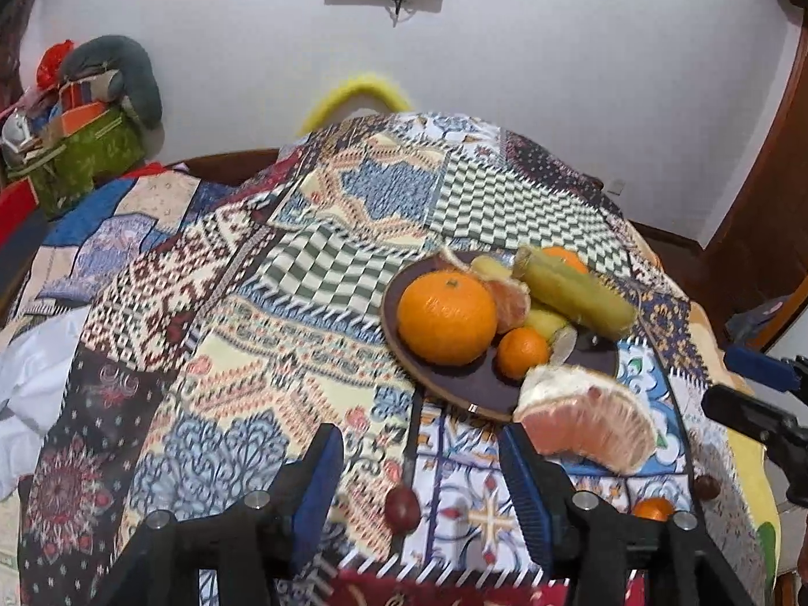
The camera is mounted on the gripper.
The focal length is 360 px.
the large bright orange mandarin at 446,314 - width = 6.4 centimetres.
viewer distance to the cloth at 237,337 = 21.4 centimetres.
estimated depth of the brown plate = 22.9 centimetres.
